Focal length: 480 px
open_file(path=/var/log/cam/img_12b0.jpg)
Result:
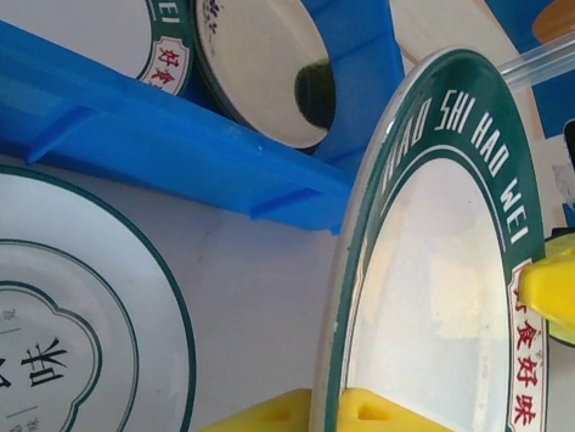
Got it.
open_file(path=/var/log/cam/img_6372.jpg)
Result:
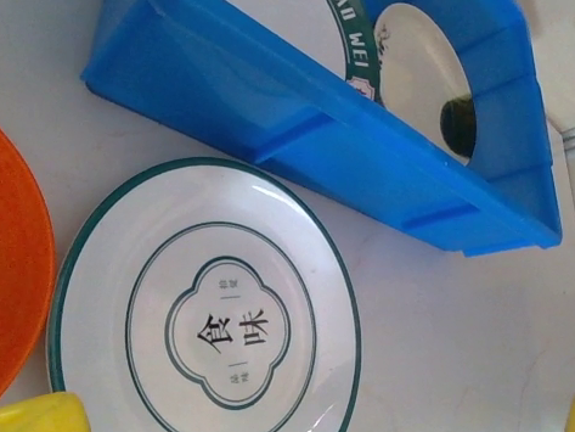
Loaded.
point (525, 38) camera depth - 44.7 cm
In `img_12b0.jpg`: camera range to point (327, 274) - 41.2 cm
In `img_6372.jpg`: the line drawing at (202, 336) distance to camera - 23.8 cm
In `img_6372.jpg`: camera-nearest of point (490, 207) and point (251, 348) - point (251, 348)
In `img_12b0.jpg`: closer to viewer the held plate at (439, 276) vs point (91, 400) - the held plate at (439, 276)
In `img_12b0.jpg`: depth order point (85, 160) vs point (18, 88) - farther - point (85, 160)
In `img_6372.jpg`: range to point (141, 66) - 21.2 cm
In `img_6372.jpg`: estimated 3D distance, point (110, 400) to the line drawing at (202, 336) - 5.2 cm
